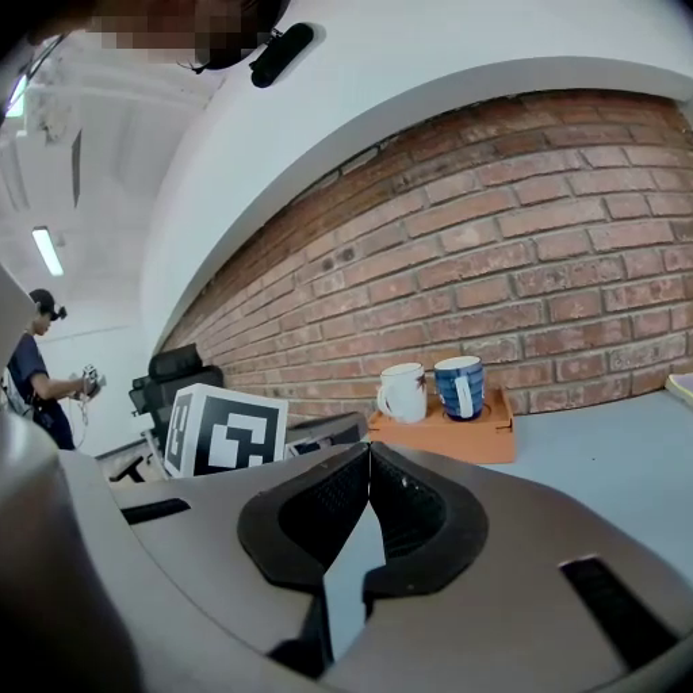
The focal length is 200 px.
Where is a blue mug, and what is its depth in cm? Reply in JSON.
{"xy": [458, 376], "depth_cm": 27.4}
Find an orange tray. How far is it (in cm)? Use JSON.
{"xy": [482, 441], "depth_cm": 26.2}
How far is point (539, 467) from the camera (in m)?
0.22
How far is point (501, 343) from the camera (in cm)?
36.0
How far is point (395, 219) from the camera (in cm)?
41.7
